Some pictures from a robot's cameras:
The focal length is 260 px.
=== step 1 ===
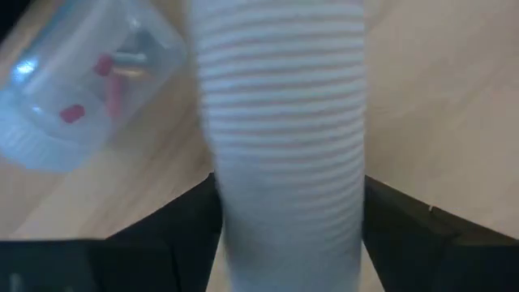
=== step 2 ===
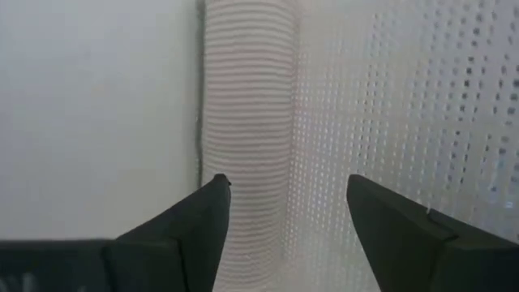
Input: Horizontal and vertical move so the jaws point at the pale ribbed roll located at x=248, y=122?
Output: Left by 1.6 cm, then up by 2.2 cm
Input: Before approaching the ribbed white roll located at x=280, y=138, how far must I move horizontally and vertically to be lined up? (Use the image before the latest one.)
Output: Left by 0.5 cm, then up by 3.2 cm
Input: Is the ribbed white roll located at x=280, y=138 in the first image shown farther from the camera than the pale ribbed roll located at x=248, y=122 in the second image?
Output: No
